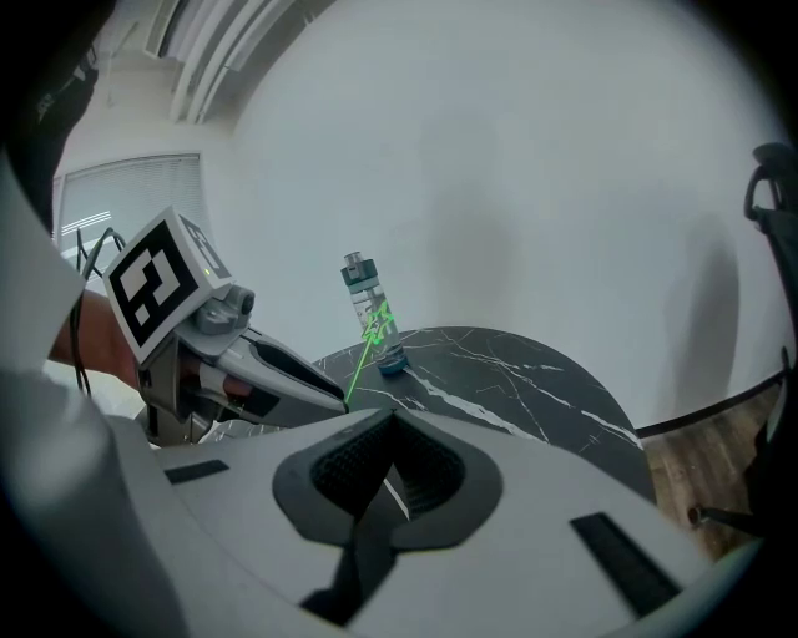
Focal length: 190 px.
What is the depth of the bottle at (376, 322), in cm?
38.9
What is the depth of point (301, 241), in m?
0.788
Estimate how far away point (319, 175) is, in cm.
64.2
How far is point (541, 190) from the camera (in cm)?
38.0
